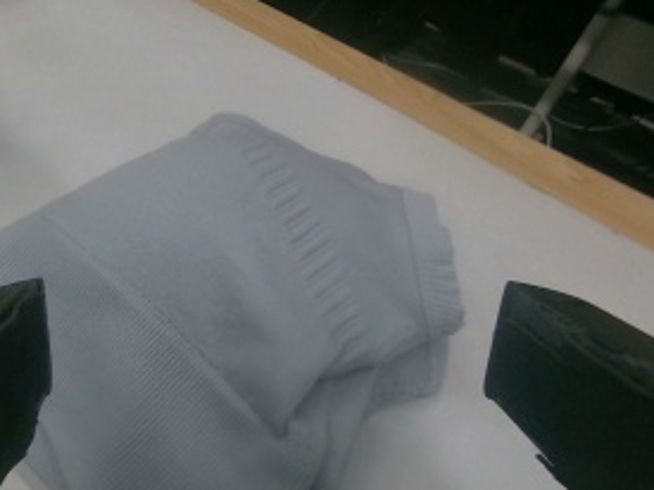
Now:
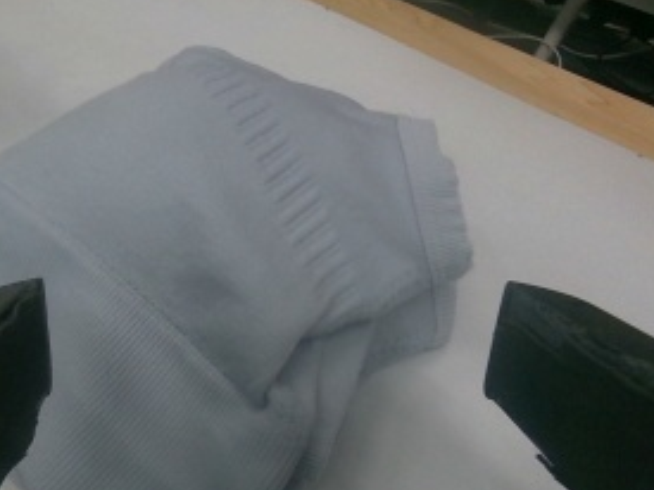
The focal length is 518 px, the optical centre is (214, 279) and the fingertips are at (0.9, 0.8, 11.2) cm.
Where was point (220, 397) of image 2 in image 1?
[245, 425]
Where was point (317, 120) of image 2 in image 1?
[336, 191]
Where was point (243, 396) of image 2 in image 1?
[266, 425]
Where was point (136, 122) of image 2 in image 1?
[180, 183]
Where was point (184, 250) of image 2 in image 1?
[220, 297]
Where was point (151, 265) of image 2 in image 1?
[190, 307]
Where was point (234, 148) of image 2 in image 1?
[265, 212]
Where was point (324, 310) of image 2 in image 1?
[337, 355]
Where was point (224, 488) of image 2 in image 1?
out of view
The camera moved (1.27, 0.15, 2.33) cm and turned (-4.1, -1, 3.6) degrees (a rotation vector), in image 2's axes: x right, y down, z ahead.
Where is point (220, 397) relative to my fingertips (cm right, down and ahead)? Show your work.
Match in image 1: (245, 425)
Lens distortion: small
Without the rotation = (245, 425) rotated by (4.1, 1, -3.6) degrees = (261, 383)
Parallax in x = 261 − 220 = 41 px
Pixels from centre = 261 − 214 = 47 px
Depth = (focal length × move right − pixels from centre × move ahead) ÷ parallax = (518 × 1.27 − 47 × 2.33) ÷ 41 = (657.86 − 109.51) ÷ 41 = 548.35 ÷ 41 = 13.4 cm
Right of the camera = (x − centre x) × depth ÷ focal length = (220 − 214) × 13.4 ÷ 518 = 0.2 cm
Down from the camera = (y − centre y) × depth ÷ focal length = (397 − 279) × 13.4 ÷ 518 = 3.1 cm
Offset = (right, down, depth) − fingertips = (0.2, 3.1, 13.4) − (0.9, 0.8, 11.2) = (-0.7, 2.3, 2.2) cm
Between the fingers? no
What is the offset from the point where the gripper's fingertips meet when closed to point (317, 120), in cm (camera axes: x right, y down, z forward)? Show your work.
Match in image 1: (336, 191)
Lens distortion: small
Without the rotation = (336, 191) rotated by (4.1, 1, -3.6) degrees = (340, 144)
Parallax in y = 144 − 120 = 24 px
Pixels from centre = 144 − 279 = -135 px
Depth = (focal length × move down − pixels from centre × move ahead) ÷ parallax = (518 × 0.15 − (-135) × 2.33) ÷ 24 = (77.7 − (-314.55)) ÷ 24 = 392.25 ÷ 24 = 16.3 cm
Right of the camera = (x − centre x) × depth ÷ focal length = (317 − 214) × 16.3 ÷ 518 = 3.2 cm
Down from the camera = (y − centre y) × depth ÷ focal length = (120 − 279) × 16.3 ÷ 518 = -5.0 cm
Offset = (right, down, depth) − fingertips = (3.2, -5.0, 16.3) − (0.9, 0.8, 11.2) = (2.3, -5.8, 5.1) cm
Between the fingers? no
